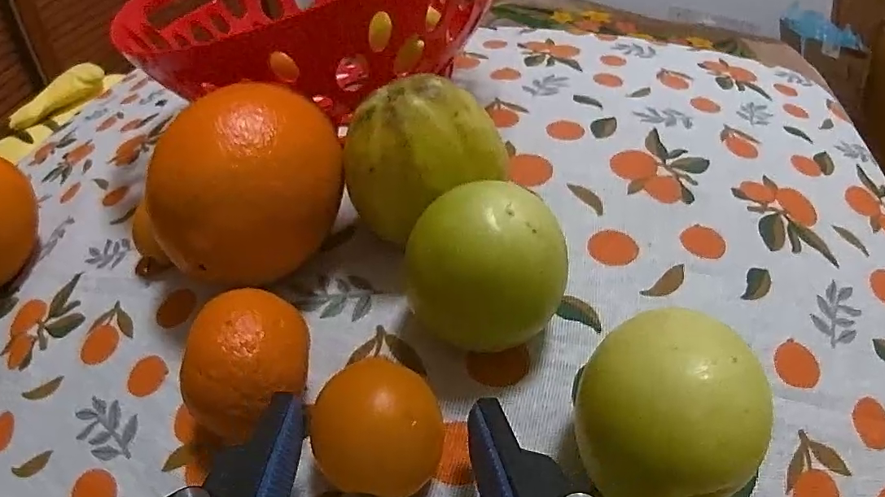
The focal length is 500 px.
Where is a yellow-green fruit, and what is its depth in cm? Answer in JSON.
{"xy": [422, 136], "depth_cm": 15.8}
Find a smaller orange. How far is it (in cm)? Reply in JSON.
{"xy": [377, 419], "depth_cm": 11.2}
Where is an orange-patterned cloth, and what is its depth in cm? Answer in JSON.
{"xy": [707, 180], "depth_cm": 20.2}
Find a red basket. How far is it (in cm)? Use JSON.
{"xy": [331, 22], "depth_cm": 17.5}
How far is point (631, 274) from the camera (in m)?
0.172
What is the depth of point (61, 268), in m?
0.242
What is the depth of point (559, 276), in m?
0.135
